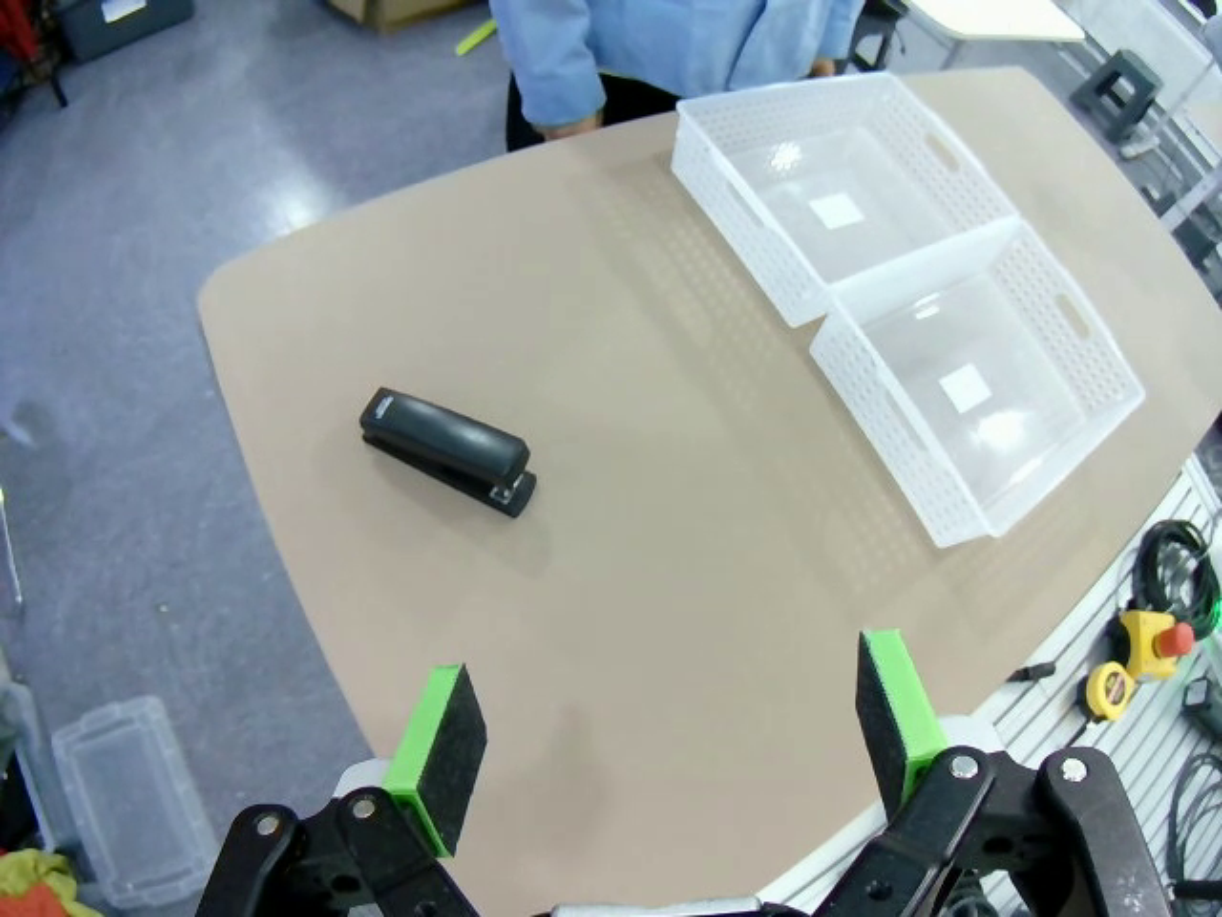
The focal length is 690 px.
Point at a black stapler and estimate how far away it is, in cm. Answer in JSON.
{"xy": [472, 457], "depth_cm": 40.4}
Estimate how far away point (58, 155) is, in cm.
155.1
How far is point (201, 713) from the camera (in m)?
1.155
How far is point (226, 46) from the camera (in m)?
1.808
